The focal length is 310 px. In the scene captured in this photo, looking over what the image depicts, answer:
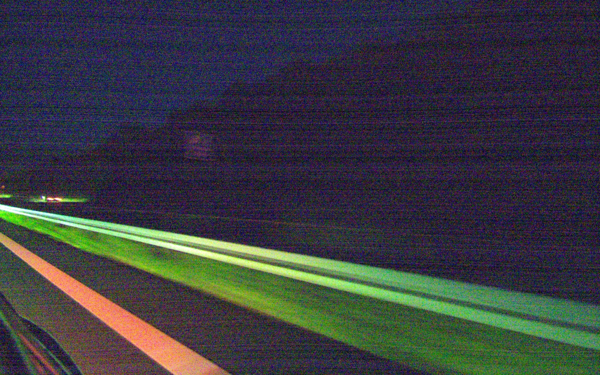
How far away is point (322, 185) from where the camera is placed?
1277 inches

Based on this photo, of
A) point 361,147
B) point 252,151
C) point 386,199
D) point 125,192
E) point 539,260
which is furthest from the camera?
point 125,192

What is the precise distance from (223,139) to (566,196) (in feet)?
122

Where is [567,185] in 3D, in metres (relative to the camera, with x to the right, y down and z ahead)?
(17.73, -0.04, 20.31)

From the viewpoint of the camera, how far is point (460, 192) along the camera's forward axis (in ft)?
79.2

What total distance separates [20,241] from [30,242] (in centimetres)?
46

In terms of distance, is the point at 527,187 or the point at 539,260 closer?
the point at 539,260

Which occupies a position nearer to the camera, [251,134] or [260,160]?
[260,160]

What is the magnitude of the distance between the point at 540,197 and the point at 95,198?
84.9 metres

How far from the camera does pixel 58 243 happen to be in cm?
999

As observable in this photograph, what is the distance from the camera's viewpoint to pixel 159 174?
2181 inches

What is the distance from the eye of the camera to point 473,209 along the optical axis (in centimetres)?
2278

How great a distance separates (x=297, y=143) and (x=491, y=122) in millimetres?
18583

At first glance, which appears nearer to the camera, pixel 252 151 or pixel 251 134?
pixel 252 151

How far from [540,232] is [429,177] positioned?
10.6m

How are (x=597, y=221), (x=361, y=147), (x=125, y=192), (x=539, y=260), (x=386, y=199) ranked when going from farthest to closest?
(x=125, y=192)
(x=361, y=147)
(x=386, y=199)
(x=597, y=221)
(x=539, y=260)

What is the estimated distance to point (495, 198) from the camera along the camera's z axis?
22676mm

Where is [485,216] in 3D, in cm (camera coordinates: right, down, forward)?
(1167, 177, 1918)

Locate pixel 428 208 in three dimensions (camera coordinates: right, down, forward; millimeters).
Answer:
(10541, 1730, 24664)

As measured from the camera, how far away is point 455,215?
2022 cm

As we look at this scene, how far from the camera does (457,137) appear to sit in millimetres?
24777

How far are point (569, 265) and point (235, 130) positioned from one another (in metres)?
45.0

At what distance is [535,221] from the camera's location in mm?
17751
